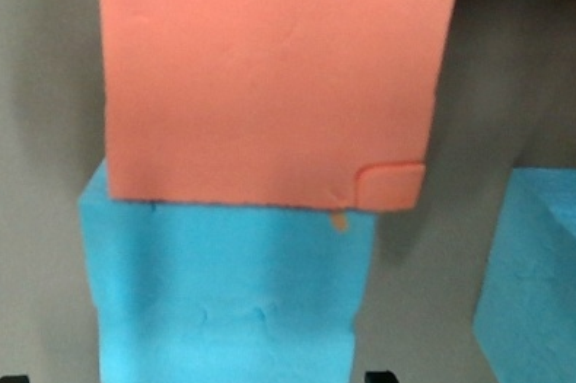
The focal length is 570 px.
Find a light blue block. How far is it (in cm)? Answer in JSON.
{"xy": [228, 303], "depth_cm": 11.9}
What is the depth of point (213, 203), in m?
0.107
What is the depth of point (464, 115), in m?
0.162
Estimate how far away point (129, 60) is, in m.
0.094
